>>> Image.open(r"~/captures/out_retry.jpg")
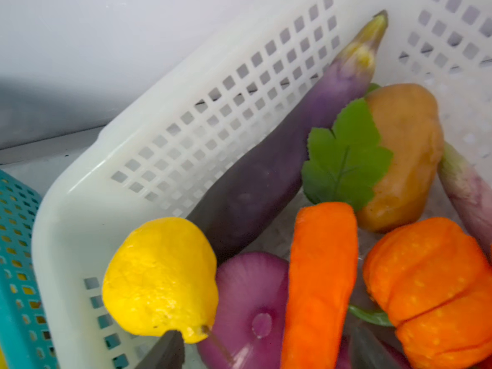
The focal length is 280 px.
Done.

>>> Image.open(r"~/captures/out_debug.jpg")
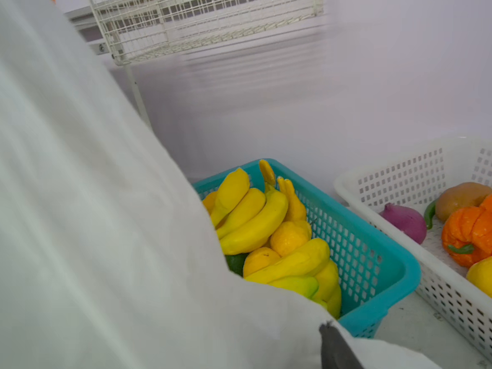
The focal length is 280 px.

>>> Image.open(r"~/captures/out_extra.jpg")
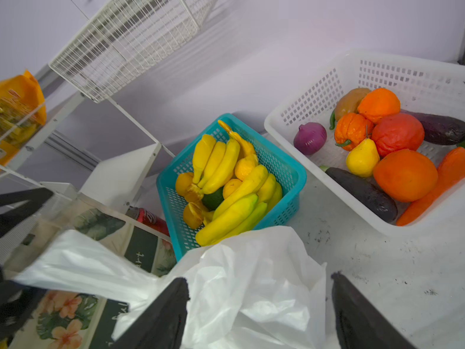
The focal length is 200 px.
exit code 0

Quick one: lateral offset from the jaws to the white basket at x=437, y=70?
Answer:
29.8 cm to the right.
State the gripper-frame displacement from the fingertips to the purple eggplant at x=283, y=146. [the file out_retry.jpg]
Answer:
1.6 cm to the right, 2.4 cm up and 11.1 cm forward.
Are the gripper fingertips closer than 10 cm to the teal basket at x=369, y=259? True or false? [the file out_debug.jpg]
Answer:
False.
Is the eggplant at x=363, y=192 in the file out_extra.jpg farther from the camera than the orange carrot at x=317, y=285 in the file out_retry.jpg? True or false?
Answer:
True.
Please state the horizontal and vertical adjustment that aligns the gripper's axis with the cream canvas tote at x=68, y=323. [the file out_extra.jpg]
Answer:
25.7 cm to the left and 21.0 cm down.
